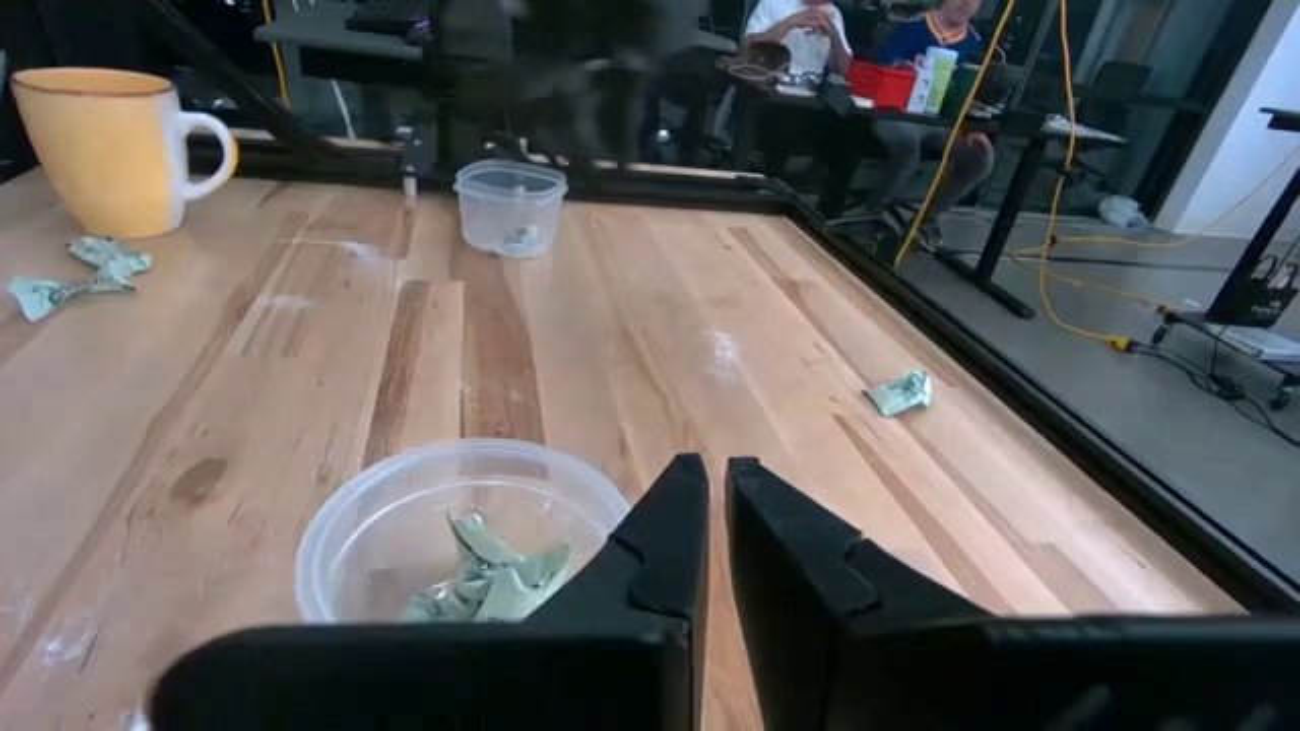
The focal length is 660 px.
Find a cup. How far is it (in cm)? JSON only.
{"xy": [106, 122], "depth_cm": 42.7}
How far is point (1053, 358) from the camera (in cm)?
252.5
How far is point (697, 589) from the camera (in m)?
0.065
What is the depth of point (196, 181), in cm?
58.4
